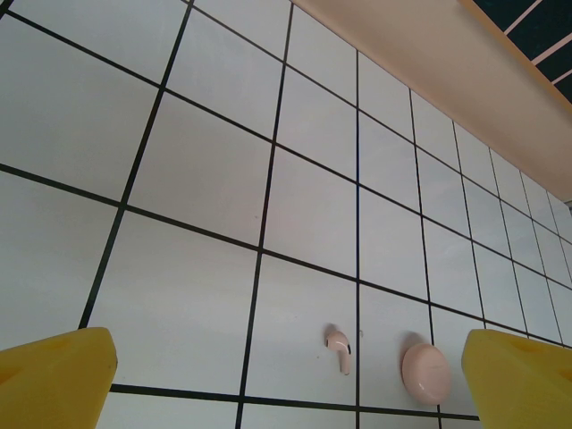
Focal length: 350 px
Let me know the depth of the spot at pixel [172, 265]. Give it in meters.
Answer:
Roughly 0.223m.
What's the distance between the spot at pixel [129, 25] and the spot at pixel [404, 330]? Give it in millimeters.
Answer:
Roughly 342mm in a straight line.
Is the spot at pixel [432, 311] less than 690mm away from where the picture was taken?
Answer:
yep
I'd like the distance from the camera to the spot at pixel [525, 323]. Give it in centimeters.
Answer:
I'd say 45.6cm.
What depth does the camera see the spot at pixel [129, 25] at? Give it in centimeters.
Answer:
Close to 26.5cm.
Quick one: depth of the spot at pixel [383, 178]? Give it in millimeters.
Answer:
Estimated at 384mm.
